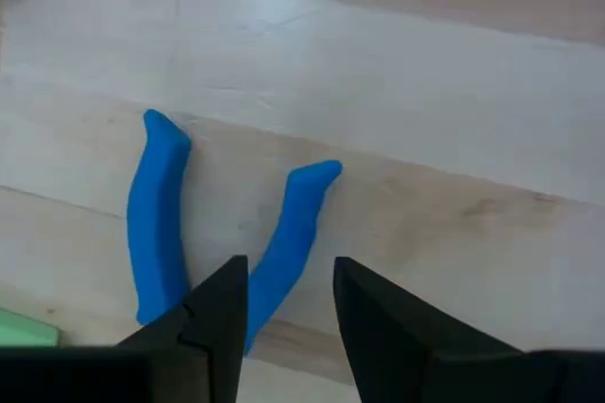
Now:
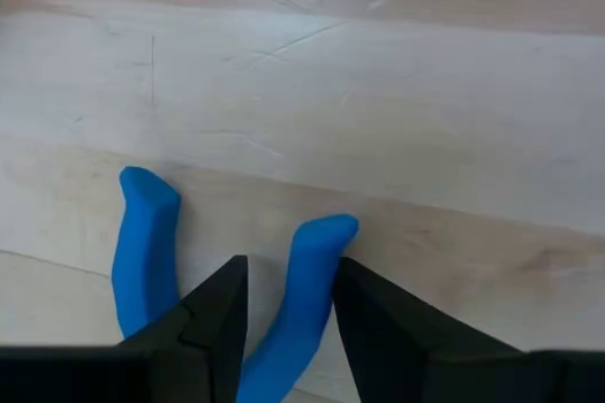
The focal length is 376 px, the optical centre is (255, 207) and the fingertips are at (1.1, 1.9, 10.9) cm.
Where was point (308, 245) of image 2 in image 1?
[299, 187]
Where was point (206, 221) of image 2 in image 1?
[211, 165]
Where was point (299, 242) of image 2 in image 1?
[291, 185]
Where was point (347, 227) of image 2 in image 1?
[333, 171]
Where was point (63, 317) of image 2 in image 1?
[67, 255]
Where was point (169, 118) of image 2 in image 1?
[185, 73]
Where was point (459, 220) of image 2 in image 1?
[417, 171]
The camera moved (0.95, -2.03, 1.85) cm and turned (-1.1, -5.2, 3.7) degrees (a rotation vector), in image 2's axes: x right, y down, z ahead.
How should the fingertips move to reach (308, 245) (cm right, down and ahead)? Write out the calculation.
In image 1: (299, 187)
Lens distortion: small
With the camera's turn undone = (299, 187) rotated by (1.1, 5.2, -3.7) degrees = (332, 175)
Shift in y = 175 − 245 = -70 px
Pixels from centre = 175 − 207 = -32 px
Depth = (focal length × move down − pixels from centre × move ahead) / shift = (376 × (-2.03) − (-32) × 1.85) / (-70) = (-763.28 − (-59.2)) / (-70) = -704.08 / (-70) = 10.1 cm
Right of the camera = (x − centre x) × depth / focal length = (308 − 255) × 10.1 / 376 = 1.4 cm
Down from the camera = (y − centre y) × depth / focal length = (245 − 207) × 10.1 / 376 = 1.0 cm
From the fingertips = (right, down, depth) − fingertips = (1.4, 1.0, 10.1) − (1.1, 1.9, 10.9) = (0.3, -0.9, -0.8) cm
Between the fingers? maybe
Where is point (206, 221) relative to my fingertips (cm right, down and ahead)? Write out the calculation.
In image 1: (211, 165)
Lens distortion: small
With the camera's turn undone = (211, 165) rotated by (1.1, 5.2, -3.7) degrees = (242, 160)
Shift in y = 160 − 221 = -61 px
Pixels from centre = 160 − 207 = -47 px
Depth = (focal length × move down − pixels from centre × move ahead) / shift = (376 × (-2.03) − (-47) × 1.85) / (-61) = (-763.28 − (-86.95)) / (-61) = -676.33 / (-61) = 11.1 cm
Right of the camera = (x − centre x) × depth / focal length = (206 − 255) × 11.1 / 376 = -1.4 cm
Down from the camera = (y − centre y) × depth / focal length = (221 − 207) × 11.1 / 376 = 0.4 cm
From the fingertips = (right, down, depth) − fingertips = (-1.4, 0.4, 11.1) − (1.1, 1.9, 10.9) = (-2.5, -1.5, 0.2) cm
Between the fingers? maybe
